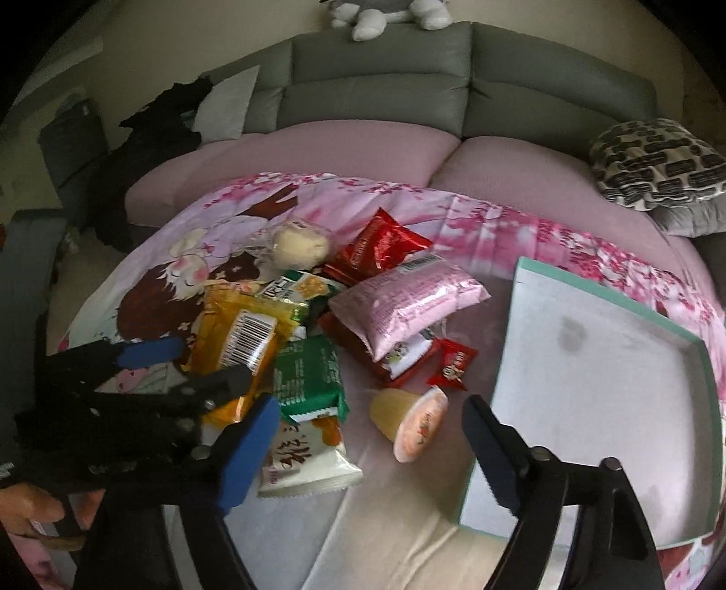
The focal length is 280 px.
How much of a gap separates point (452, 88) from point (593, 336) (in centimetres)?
94.0

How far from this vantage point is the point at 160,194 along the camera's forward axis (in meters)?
0.716

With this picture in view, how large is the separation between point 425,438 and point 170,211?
1005 mm

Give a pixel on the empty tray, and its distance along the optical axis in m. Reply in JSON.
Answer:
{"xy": [604, 386], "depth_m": 0.165}

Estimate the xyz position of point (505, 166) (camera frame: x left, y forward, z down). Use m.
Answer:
(-0.278, 0.453, -0.312)

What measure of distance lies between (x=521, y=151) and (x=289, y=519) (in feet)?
2.624

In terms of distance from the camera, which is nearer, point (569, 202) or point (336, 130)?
point (569, 202)

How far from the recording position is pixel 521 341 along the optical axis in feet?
0.668

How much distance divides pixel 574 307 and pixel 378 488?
237 millimetres

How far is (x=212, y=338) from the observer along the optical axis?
15.6cm

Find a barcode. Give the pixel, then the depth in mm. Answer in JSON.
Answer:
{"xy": [241, 336], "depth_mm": 154}

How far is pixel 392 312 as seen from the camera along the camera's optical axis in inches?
6.43

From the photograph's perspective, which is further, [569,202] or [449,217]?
[569,202]

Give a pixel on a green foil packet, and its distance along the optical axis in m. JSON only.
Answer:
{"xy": [309, 377], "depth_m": 0.158}

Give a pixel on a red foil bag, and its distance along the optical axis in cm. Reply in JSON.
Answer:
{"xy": [379, 248], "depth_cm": 23.1}

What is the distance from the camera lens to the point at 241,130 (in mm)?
929

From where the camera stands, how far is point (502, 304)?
0.232 m

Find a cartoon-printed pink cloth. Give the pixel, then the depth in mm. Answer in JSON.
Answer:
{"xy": [477, 227], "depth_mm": 308}

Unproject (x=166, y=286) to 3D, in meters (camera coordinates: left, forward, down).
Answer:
(0.250, 0.279, -0.042)

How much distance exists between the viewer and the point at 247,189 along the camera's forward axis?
0.430 meters

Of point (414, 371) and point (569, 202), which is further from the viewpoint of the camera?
point (569, 202)

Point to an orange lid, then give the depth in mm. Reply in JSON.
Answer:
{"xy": [409, 420], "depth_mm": 142}

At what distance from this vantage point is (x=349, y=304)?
0.181 meters
